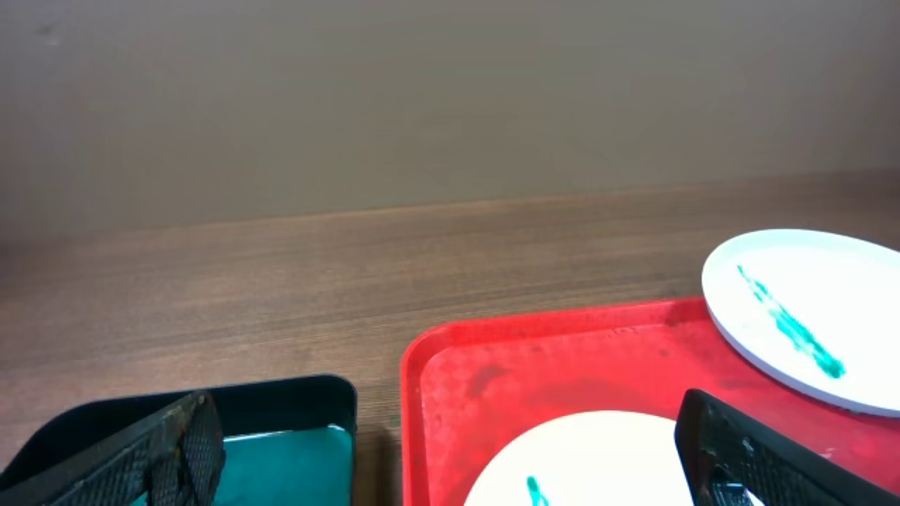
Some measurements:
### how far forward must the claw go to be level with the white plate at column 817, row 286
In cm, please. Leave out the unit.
25.6

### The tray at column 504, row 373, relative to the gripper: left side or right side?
right

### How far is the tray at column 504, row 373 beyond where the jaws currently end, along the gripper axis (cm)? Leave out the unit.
19.3

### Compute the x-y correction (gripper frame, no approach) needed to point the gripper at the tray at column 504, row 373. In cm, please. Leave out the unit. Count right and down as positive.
(3.9, 15.5)

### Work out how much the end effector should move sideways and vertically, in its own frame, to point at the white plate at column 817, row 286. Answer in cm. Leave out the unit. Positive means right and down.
(30.5, 11.7)

